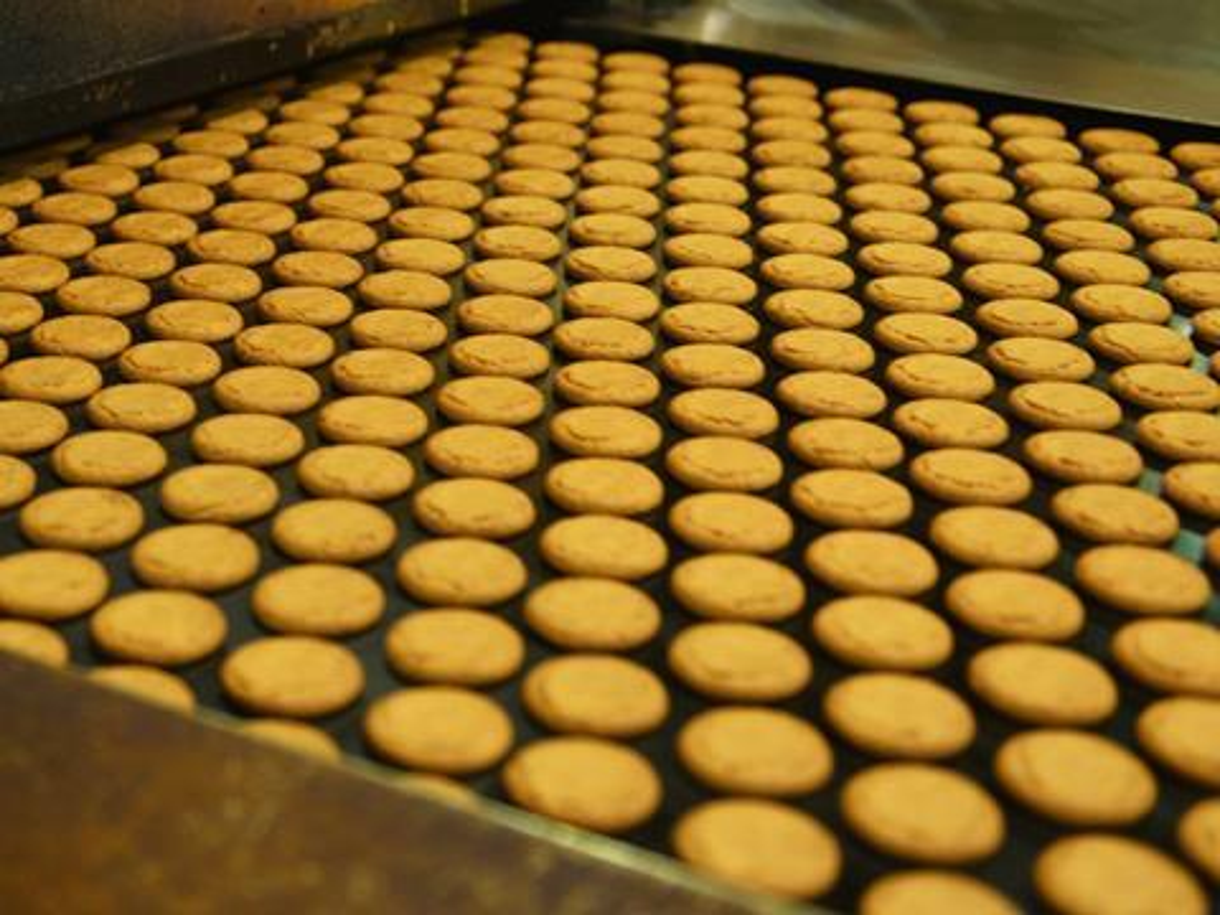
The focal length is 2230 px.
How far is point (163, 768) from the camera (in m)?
0.692
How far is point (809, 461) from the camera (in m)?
0.978
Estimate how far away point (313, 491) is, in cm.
93.6
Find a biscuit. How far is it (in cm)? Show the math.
Position in the image: (758, 847)
Opposite edges: (674, 827), (840, 865)
Span in pixels = sqrt((840 - 674)^2 + (865 - 827)^2) = 170 px
Physical span ≈ 5.7 cm
Distance = focal length * physical span / span in pixels = 2230 * 5.7 / 170 = 74.8 cm
